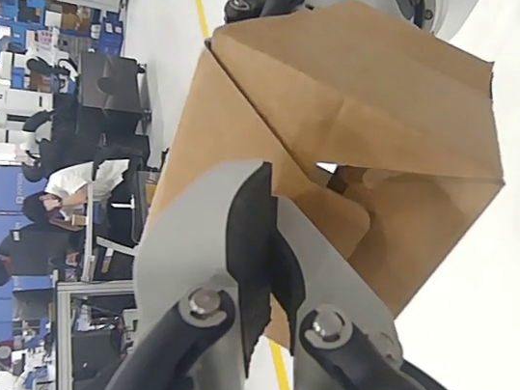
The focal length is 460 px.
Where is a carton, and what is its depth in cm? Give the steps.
Pixel: (379, 104)
Edges: (190, 88), (491, 201)
Span in the image = √((491 - 190)² + (201 - 88)²) = 322 px
True span ≈ 9.2 cm
Distance = focal length × true span / span in the image = 460 × 9.2 / 322 = 13.1 cm
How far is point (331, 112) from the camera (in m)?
0.127
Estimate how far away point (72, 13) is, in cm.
622.8
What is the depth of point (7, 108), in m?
4.399
